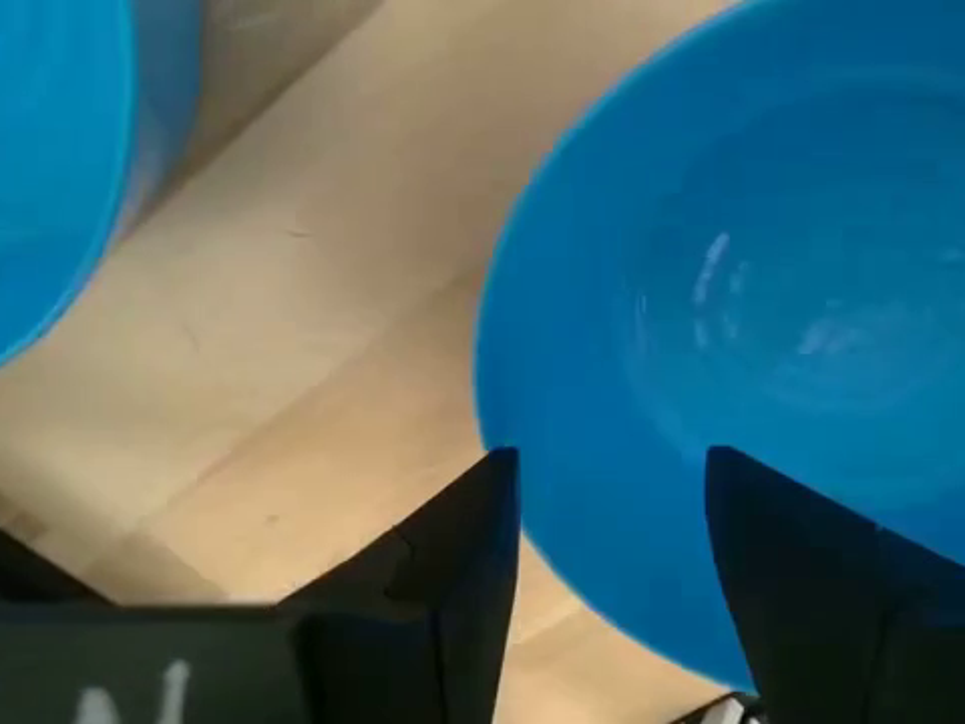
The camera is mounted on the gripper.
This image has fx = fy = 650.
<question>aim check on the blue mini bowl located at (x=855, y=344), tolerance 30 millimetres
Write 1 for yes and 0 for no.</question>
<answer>0</answer>
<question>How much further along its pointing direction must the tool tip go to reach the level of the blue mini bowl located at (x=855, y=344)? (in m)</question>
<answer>About 0.034 metres, forward only.</answer>
